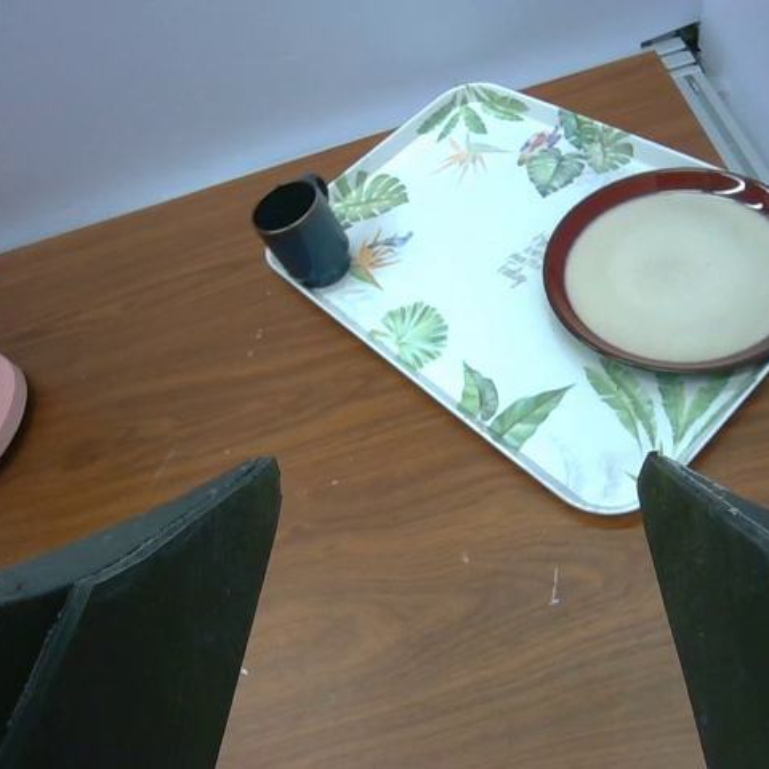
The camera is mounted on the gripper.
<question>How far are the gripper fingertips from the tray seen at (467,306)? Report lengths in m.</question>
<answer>0.38 metres.</answer>
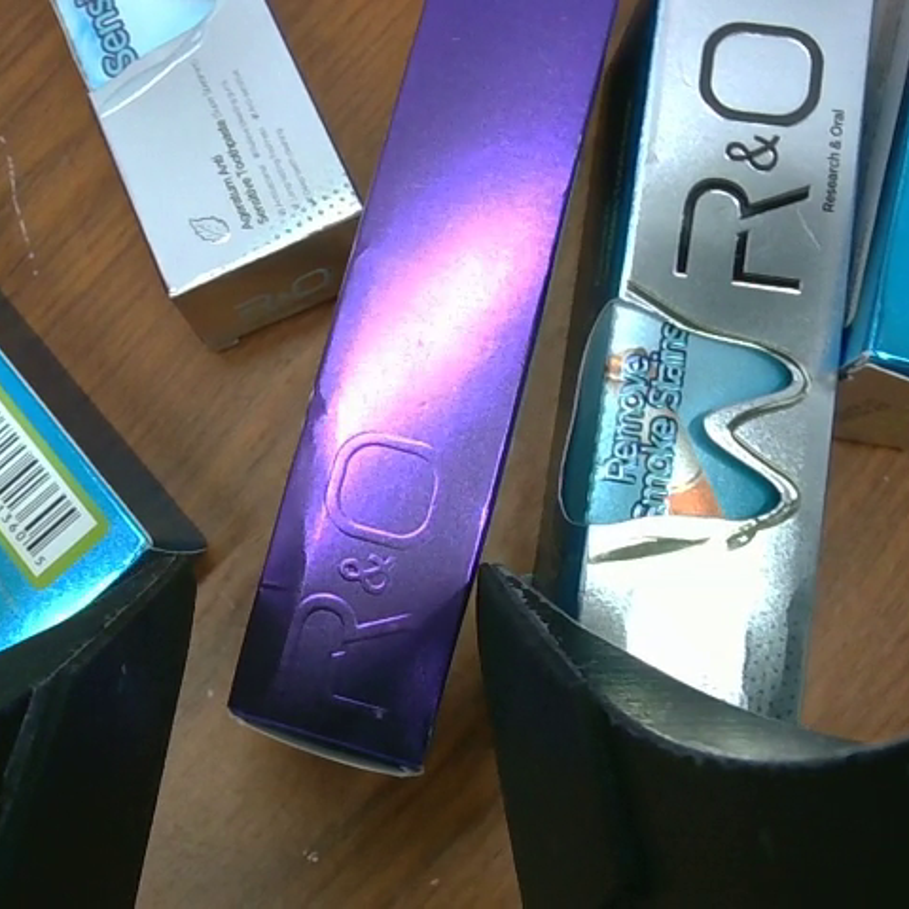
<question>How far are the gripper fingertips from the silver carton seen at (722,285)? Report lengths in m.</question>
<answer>0.10 metres.</answer>
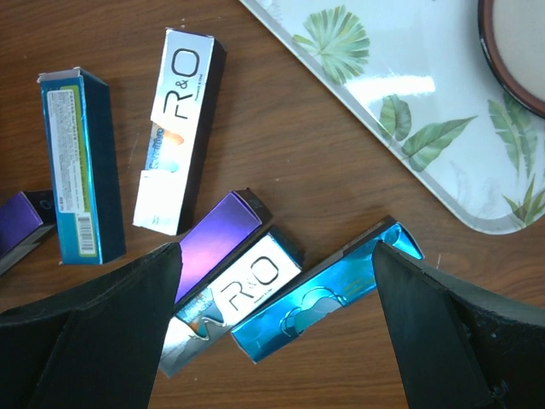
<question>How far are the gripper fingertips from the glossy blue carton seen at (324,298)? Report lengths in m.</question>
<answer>0.17 metres.</answer>
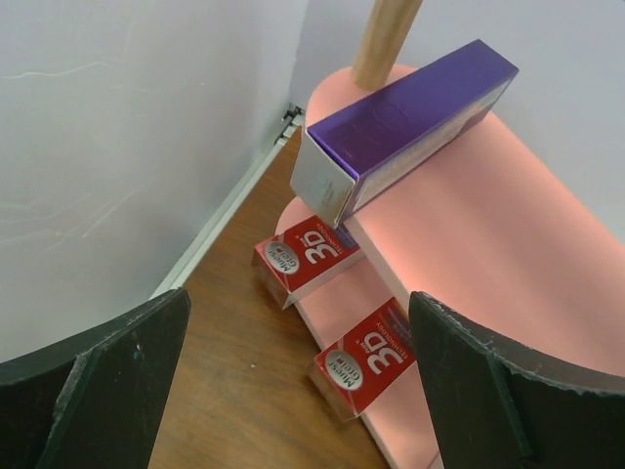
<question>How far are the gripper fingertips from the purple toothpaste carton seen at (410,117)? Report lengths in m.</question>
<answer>0.13 metres.</answer>
